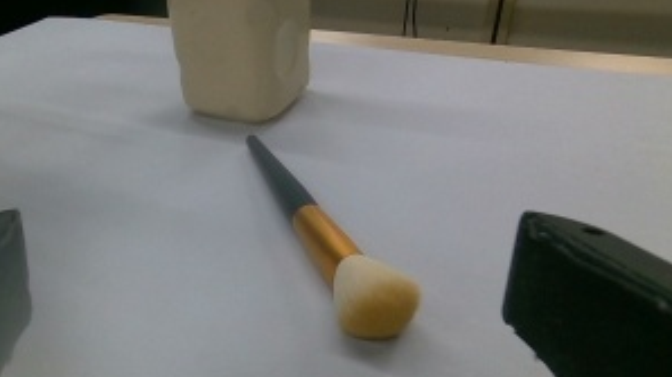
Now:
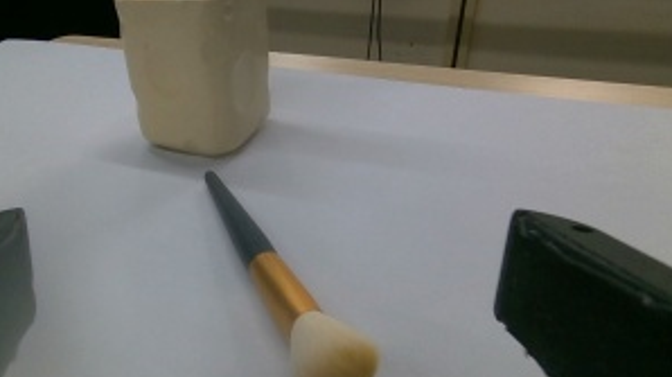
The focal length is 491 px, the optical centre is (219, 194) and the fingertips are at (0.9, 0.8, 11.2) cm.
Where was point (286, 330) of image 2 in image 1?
[329, 273]
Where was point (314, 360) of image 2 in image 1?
[359, 295]
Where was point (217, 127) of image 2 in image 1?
[259, 93]
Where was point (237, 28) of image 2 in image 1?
out of view
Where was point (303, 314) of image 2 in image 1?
[346, 258]
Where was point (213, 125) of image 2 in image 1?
[255, 91]
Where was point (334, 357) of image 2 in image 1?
[380, 293]
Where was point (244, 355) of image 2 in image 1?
[288, 296]
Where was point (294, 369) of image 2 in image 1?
[338, 305]
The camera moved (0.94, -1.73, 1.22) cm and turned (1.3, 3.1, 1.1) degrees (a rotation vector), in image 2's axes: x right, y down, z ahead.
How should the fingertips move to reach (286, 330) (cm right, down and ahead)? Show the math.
Same point in image 1: (329, 273)
Lens distortion: small
With the camera's turn undone = (329, 273) rotated by (-1.3, -3.1, -1.1) degrees = (303, 282)
Shift in y = 282 − 330 = -48 px
Pixels from centre = 282 − 194 = 88 px
Depth = (focal length × move down − pixels from centre × move ahead) / shift = (491 × (-1.73) − 88 × 1.22) / (-48) = (-849.43 − 107.36) / (-48) = -956.79 / (-48) = 19.9 cm
Right of the camera = (x − centre x) × depth / focal length = (286 − 219) × 19.9 / 491 = 2.7 cm
Down from the camera = (y − centre y) × depth / focal length = (330 − 194) × 19.9 / 491 = 5.5 cm
Offset = (right, down, depth) − fingertips = (2.7, 5.5, 19.9) − (0.9, 0.8, 11.2) = (1.8, 4.7, 8.7) cm
Between the fingers? no
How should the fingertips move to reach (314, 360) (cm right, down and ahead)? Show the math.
Same point in image 1: (359, 295)
Lens distortion: small
With the camera's turn undone = (359, 295) rotated by (-1.3, -3.1, -1.1) degrees = (333, 303)
Shift in y = 303 − 360 = -57 px
Pixels from centre = 303 − 194 = 109 px
Depth = (focal length × move down − pixels from centre × move ahead) / shift = (491 × (-1.73) − 109 × 1.22) / (-57) = (-849.43 − 132.98) / (-57) = -982.41 / (-57) = 17.2 cm
Right of the camera = (x − centre x) × depth / focal length = (314 − 219) × 17.2 / 491 = 3.3 cm
Down from the camera = (y − centre y) × depth / focal length = (360 − 194) × 17.2 / 491 = 5.8 cm
Offset = (right, down, depth) − fingertips = (3.3, 5.8, 17.2) − (0.9, 0.8, 11.2) = (2.4, 5.0, 6.0) cm
Between the fingers? no
